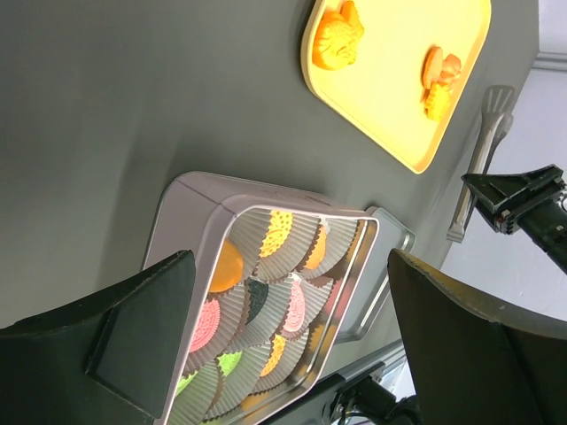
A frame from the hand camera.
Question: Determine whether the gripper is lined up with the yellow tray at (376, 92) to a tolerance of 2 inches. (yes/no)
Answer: No.

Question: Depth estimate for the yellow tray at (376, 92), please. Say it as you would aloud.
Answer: Thirteen inches.

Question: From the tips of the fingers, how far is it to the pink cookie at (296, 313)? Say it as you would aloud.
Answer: Seven inches.

